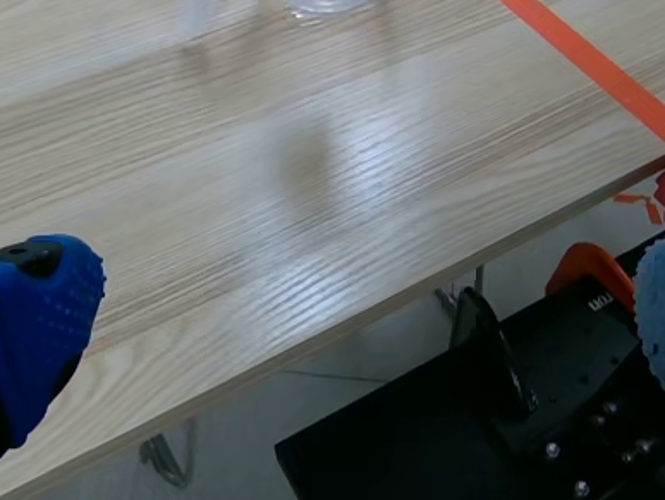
| farther item, the spot at (349, 145) vs the spot at (176, 404) | The spot at (349, 145). |
| farther item, the spot at (555, 354) vs the spot at (303, 165) | The spot at (555, 354). |
| farther item, the spot at (394, 237) vs the spot at (296, 69) | The spot at (296, 69). |
| range to the spot at (210, 112) | 35.8 cm. |
